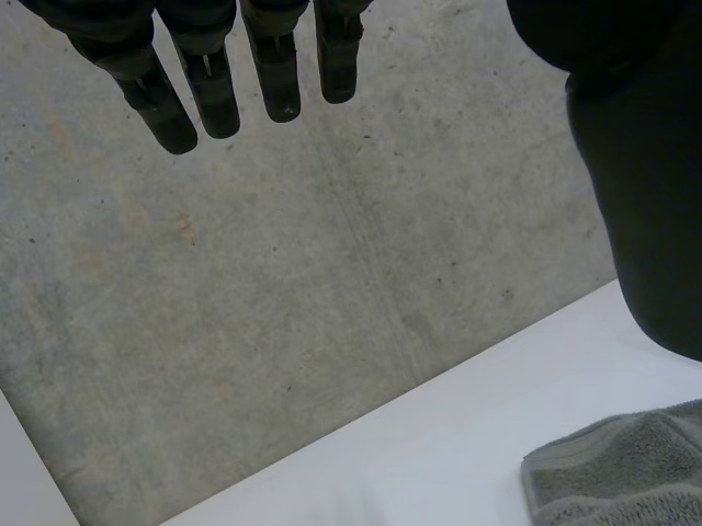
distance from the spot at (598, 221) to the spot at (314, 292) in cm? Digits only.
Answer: 55.6
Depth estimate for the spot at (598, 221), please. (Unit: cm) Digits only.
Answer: 81.3
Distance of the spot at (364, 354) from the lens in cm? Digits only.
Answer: 72.6
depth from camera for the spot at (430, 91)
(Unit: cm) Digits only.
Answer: 72.7
